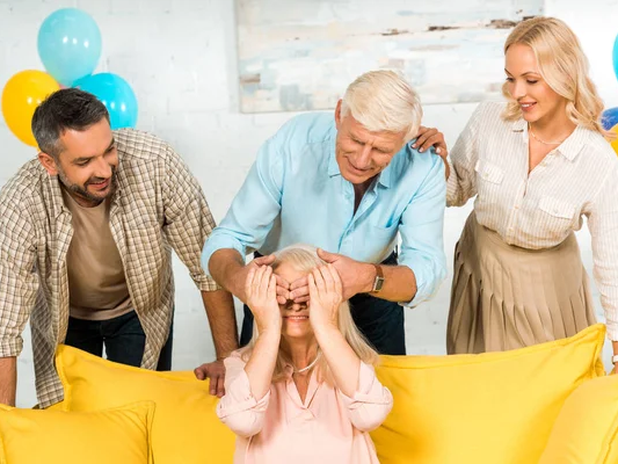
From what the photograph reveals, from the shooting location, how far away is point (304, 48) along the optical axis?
394 centimetres

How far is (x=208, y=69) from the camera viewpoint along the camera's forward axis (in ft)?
13.2

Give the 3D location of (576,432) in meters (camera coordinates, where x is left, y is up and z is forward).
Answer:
(-0.57, -0.43, 1.99)

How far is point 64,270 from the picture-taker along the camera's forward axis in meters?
2.45

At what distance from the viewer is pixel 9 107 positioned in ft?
11.3

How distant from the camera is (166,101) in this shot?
159 inches

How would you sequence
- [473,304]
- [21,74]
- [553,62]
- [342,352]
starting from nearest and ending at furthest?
[342,352]
[553,62]
[473,304]
[21,74]

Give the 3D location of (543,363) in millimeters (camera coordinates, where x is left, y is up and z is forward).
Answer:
(-556, -312, 2225)

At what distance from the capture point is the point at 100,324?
8.92ft

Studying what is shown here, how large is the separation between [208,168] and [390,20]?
100 centimetres

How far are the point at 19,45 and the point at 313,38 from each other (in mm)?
1288

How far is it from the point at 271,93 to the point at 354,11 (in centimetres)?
48

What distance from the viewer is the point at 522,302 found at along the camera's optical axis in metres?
2.62

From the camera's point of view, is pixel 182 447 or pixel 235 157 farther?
pixel 235 157

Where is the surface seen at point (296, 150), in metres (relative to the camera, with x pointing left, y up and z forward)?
(0.03, 0.20, 2.33)

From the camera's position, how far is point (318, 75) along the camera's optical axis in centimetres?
394

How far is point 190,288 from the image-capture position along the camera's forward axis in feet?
13.7

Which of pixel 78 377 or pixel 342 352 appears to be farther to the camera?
pixel 78 377

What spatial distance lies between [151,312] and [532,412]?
3.59ft

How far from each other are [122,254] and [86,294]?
0.22 meters

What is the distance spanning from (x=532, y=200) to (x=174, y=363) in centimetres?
225

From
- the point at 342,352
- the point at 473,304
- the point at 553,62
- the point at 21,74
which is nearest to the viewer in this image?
the point at 342,352
